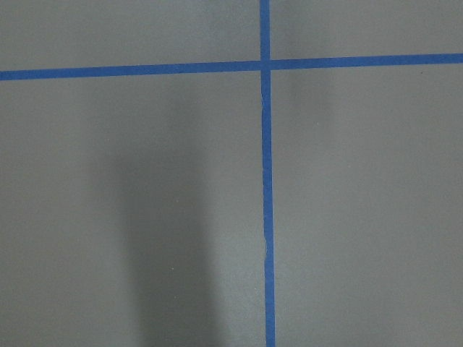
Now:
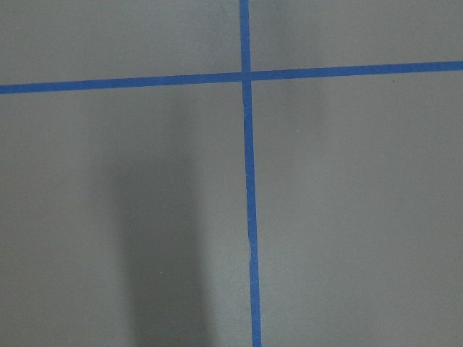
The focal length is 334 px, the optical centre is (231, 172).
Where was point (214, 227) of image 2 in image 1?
[228, 223]
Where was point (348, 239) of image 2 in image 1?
[368, 238]
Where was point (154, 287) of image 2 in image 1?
[165, 284]
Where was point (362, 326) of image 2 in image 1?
[379, 327]
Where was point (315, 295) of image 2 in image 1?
[332, 295]
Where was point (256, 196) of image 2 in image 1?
[273, 192]
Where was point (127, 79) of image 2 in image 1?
[139, 66]
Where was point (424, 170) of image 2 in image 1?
[450, 168]
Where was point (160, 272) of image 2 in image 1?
[172, 269]
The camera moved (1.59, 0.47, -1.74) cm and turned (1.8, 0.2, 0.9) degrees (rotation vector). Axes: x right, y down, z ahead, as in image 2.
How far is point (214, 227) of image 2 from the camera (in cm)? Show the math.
Same point in image 1: (228, 223)
Lens distortion: small
Without the rotation = (228, 223) rotated by (-1.8, -0.2, -0.9) degrees = (228, 234)
Shift in x = 228 - 214 = 14 px
Pixels from centre = 228 - 231 = -3 px
Depth = (focal length × move right - pixels from centre × move ahead) / shift = (334 × 1.59 - (-3) × (-1.74)) / 14 = (531.06 - 5.22) / 14 = 525.84 / 14 = 37.6 cm
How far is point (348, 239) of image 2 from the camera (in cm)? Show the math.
Same point in image 1: (368, 238)
Lens distortion: small
Without the rotation = (368, 238) rotated by (-1.8, -0.2, -0.9) degrees = (369, 247)
Shift in x = 369 - 348 = 21 px
Pixels from centre = 369 - 231 = 138 px
Depth = (focal length × move right - pixels from centre × move ahead) / shift = (334 × 1.59 - 138 × (-1.74)) / 21 = (531.06 - (-240.12)) / 21 = 771.18 / 21 = 36.7 cm
